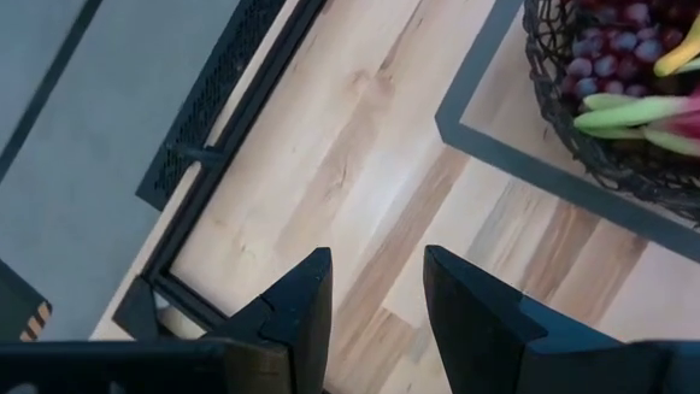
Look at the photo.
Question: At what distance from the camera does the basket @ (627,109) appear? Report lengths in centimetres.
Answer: 30.9 centimeters

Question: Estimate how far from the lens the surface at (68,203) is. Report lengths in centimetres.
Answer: 153.0 centimeters

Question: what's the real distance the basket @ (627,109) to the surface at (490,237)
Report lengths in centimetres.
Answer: 15.7 centimeters

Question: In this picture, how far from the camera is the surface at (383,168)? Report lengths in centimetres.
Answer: 41.7 centimeters

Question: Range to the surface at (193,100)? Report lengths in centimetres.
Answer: 78.6 centimeters

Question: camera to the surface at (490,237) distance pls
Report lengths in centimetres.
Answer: 38.8 centimeters

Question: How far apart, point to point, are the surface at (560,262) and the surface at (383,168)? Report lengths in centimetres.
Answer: 19.4 centimeters

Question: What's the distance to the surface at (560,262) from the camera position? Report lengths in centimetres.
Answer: 37.3 centimeters

